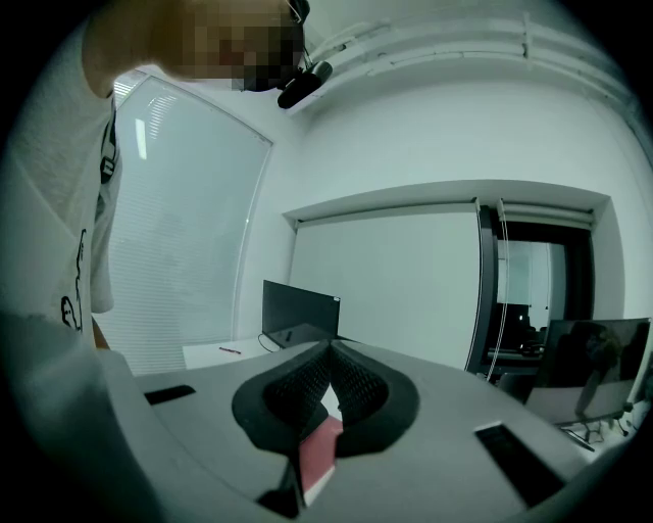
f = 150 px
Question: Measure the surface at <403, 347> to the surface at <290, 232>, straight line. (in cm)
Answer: About 126.8 cm, straight-line.

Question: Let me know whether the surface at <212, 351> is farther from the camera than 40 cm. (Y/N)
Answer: Y.

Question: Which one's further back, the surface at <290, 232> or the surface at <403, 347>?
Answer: The surface at <290, 232>, I'd say.

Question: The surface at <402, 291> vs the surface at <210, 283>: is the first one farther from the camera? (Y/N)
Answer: N.

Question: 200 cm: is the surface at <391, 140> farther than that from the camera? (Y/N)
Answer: N.

